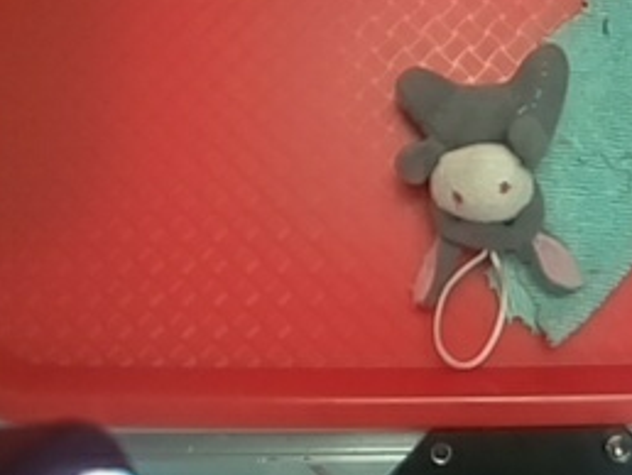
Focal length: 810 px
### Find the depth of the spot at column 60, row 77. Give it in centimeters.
30.4 cm

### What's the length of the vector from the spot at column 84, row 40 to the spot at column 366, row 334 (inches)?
5.8 in

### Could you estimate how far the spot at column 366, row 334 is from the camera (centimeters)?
28.4 cm

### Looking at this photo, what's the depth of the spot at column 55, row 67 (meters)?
0.305 m

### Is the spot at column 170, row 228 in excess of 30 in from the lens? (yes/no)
No

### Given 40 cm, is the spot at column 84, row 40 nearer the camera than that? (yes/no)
Yes

